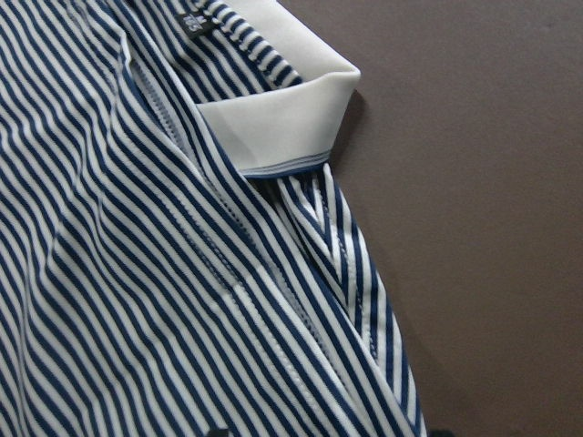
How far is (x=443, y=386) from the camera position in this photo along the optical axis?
0.160 m

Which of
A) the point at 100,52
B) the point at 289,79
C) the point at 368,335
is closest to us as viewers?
the point at 368,335

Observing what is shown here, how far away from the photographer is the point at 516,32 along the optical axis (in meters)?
0.183

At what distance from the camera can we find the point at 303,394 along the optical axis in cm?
15.6

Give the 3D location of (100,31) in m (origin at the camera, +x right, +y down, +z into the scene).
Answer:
(-0.093, -0.090, 0.205)

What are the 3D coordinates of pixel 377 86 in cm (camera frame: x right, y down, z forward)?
(3.8, -5.9, 18.8)

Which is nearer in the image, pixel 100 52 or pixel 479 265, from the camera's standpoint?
pixel 479 265

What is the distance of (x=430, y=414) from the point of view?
159 millimetres

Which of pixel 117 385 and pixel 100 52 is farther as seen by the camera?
pixel 100 52

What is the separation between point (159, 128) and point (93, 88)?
1.77 inches

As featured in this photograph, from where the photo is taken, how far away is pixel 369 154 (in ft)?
0.598

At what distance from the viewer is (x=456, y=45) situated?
0.609ft

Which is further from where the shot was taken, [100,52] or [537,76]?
[100,52]

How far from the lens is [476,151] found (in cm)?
17.5

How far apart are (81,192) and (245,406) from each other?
0.116 meters

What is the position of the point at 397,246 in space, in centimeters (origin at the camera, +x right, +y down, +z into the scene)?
(4.3, 1.2, 17.3)

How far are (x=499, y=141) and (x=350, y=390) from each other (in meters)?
0.117

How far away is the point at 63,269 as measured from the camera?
0.183 m

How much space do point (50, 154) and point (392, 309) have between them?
17.0cm

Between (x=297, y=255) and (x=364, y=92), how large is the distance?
0.080 metres

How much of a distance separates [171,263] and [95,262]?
3.7 cm

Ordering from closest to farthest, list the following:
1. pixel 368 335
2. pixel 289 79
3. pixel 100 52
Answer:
pixel 368 335
pixel 289 79
pixel 100 52

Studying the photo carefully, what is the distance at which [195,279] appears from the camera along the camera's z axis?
0.567 ft
